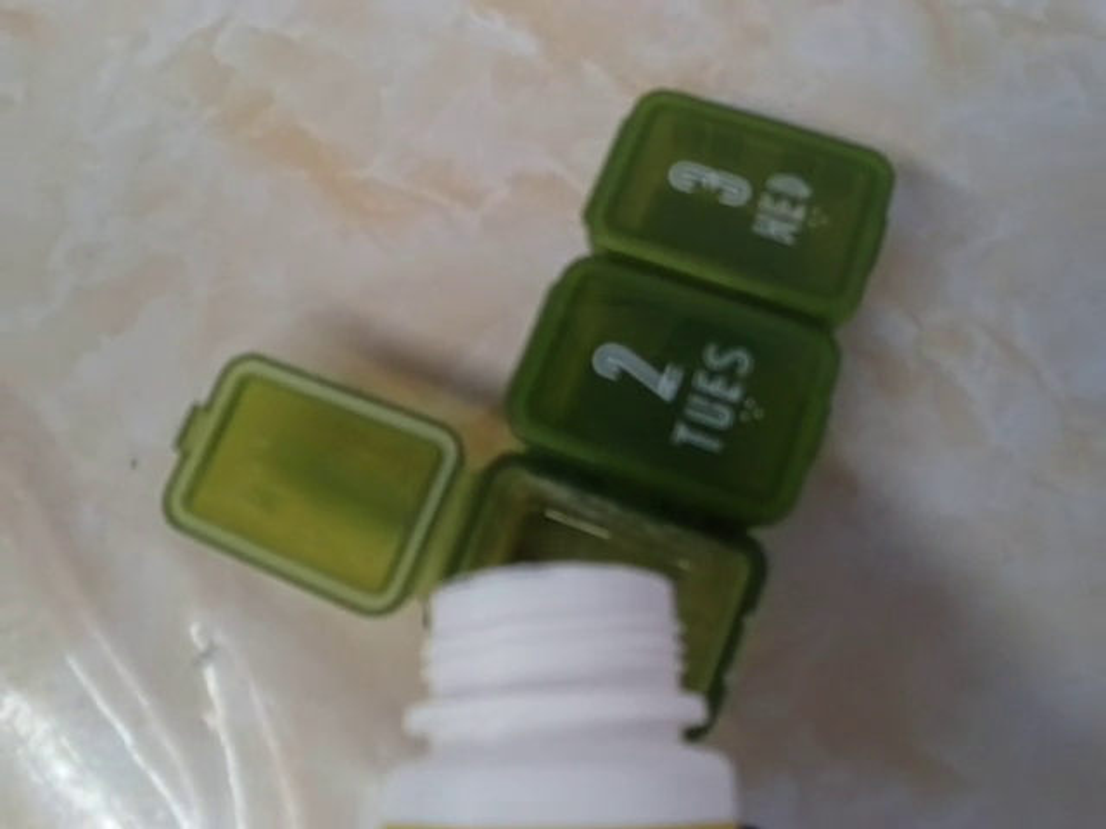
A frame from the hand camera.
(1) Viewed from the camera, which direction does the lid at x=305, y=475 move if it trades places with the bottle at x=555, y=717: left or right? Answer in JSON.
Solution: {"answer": "right"}
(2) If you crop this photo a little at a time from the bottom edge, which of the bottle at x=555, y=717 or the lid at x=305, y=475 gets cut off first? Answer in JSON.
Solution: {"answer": "the bottle"}
